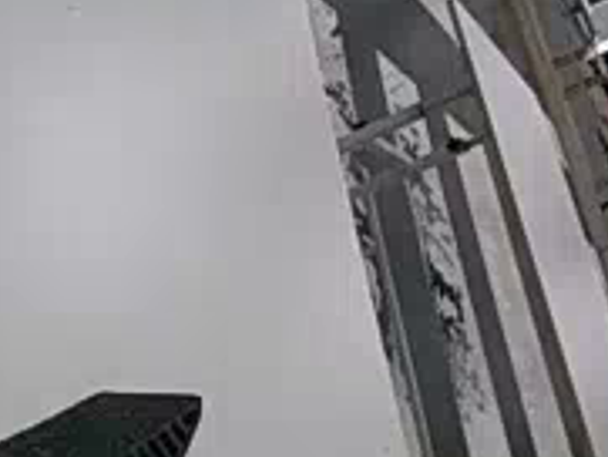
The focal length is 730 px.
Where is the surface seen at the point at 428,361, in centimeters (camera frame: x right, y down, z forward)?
(43.6, 46.2, 254.4)

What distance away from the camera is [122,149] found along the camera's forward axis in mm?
473

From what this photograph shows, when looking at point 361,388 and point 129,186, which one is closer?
point 129,186

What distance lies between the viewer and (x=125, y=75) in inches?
19.66

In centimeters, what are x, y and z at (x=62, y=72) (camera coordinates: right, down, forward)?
(-13.5, -9.1, 45.3)

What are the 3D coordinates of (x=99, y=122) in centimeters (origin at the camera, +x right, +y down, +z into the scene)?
(-11.7, -6.4, 46.5)

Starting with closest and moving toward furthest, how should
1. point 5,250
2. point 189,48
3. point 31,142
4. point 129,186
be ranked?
point 5,250
point 31,142
point 129,186
point 189,48

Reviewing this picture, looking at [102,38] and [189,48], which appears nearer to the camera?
[102,38]

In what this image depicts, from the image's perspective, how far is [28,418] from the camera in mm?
361

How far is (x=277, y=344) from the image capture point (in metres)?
0.529

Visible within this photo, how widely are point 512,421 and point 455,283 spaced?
624mm

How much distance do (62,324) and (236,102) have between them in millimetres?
260

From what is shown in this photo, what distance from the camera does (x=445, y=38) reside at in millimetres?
4470

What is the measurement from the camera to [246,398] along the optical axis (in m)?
0.483

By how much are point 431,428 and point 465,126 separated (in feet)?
7.006

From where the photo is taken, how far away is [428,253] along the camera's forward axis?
2.888 m

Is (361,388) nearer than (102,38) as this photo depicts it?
No

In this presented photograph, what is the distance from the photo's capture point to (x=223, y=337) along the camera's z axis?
48.6 centimetres

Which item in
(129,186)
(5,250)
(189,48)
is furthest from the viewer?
(189,48)

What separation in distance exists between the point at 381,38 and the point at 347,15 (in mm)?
318

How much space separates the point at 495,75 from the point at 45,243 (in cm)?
131.0

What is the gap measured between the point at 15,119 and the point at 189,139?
13.6 centimetres

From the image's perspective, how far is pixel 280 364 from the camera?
0.523m
